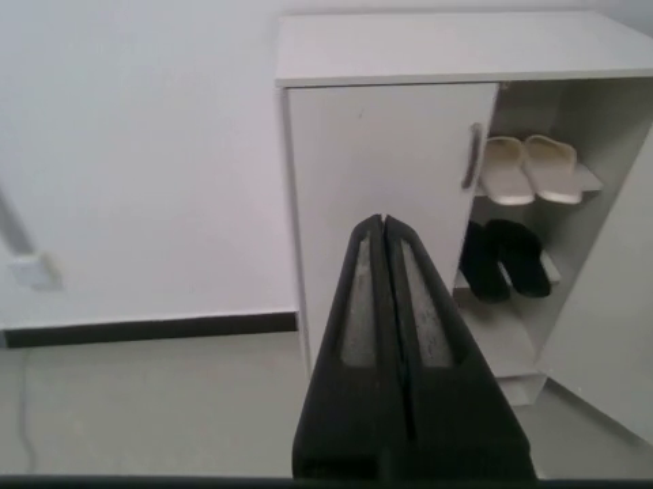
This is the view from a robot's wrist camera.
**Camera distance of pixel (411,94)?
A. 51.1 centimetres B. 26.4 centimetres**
A.

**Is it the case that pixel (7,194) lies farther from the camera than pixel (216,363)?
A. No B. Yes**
A.

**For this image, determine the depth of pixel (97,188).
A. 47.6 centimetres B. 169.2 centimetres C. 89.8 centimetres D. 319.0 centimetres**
C.

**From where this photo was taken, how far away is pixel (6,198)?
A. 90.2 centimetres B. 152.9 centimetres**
A.

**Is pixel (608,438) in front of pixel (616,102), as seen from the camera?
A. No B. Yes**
A.

